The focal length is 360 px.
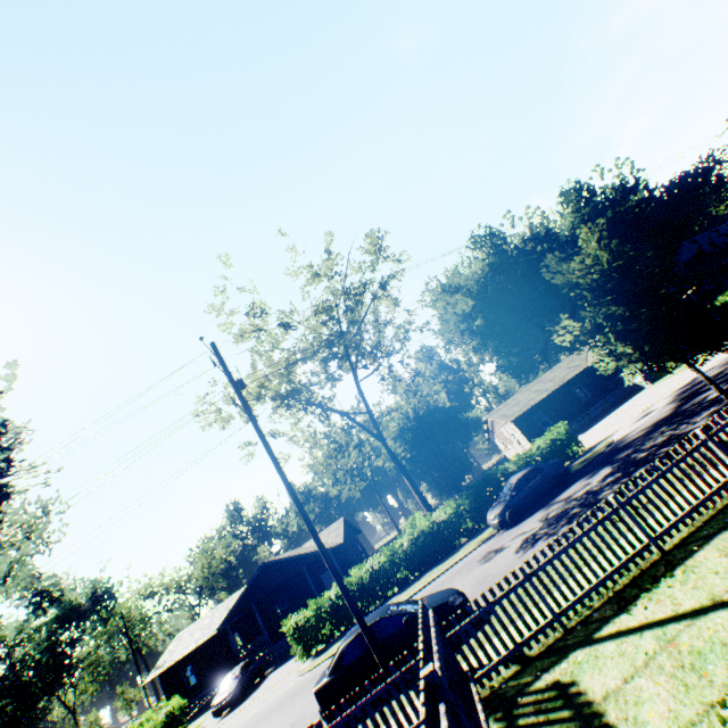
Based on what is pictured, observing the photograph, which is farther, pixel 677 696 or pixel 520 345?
pixel 520 345

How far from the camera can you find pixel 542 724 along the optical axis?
5.34m

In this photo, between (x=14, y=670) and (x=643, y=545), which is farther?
(x=14, y=670)

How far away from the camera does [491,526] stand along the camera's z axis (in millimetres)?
18500

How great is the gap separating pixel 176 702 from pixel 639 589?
31.4 m

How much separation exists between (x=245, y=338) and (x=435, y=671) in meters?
23.3

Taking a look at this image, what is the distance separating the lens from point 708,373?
20.1m

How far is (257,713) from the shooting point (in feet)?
55.8

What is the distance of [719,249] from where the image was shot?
4988 cm

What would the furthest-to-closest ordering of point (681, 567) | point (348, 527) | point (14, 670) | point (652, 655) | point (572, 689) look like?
point (14, 670), point (348, 527), point (681, 567), point (572, 689), point (652, 655)

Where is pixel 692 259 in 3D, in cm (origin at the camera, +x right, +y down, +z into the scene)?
(4849, -1538, 5378)

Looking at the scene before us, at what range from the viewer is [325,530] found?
40125mm

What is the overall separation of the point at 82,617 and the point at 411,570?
3429 inches

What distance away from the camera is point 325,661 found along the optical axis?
17672 mm

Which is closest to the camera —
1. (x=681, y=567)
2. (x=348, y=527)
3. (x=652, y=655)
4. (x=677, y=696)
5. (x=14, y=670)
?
(x=677, y=696)

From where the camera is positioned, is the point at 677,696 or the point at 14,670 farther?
the point at 14,670

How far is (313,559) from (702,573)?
2955cm

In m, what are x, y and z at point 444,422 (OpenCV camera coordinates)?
(14.03, 10.25, 63.69)

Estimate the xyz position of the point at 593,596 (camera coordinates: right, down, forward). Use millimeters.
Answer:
(4619, 4688, 7336)

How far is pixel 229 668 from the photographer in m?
33.0

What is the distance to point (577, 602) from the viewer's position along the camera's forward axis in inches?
284

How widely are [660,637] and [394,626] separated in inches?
265

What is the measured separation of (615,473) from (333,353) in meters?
19.2
